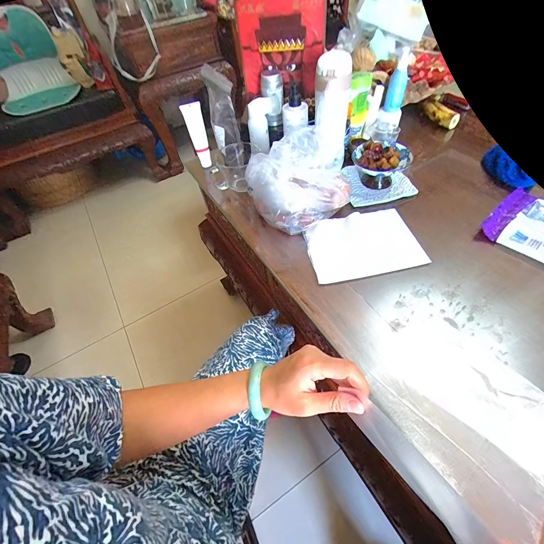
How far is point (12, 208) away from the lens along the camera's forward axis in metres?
1.491

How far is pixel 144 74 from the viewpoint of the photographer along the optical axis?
1425 mm

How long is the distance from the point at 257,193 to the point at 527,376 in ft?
1.627

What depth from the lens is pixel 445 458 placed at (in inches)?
11.90

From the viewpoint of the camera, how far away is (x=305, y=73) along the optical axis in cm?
61.0

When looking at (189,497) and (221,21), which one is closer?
(189,497)

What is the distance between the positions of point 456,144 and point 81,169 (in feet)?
6.144

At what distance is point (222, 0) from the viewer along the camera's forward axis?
1.454m

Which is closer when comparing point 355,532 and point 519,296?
point 519,296

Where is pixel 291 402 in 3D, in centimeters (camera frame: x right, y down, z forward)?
(2.0, 13.8, 30.1)

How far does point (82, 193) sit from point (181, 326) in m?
1.186

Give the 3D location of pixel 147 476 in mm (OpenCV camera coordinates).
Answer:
(-179, 295, 410)

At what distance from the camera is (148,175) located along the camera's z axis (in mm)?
2009

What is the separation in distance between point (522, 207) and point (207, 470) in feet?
2.372

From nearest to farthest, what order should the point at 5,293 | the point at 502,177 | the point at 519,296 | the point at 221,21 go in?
the point at 519,296
the point at 502,177
the point at 5,293
the point at 221,21

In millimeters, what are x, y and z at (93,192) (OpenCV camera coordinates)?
(-1100, -488, 1753)

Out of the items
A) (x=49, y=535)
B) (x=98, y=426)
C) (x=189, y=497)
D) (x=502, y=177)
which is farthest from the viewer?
(x=502, y=177)

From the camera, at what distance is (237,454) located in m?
0.484

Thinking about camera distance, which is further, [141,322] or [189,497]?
[141,322]

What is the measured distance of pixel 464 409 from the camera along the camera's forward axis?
1.151ft

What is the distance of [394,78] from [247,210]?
17.95 inches

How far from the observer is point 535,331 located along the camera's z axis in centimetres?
40.6

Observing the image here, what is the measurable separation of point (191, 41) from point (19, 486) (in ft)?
5.803
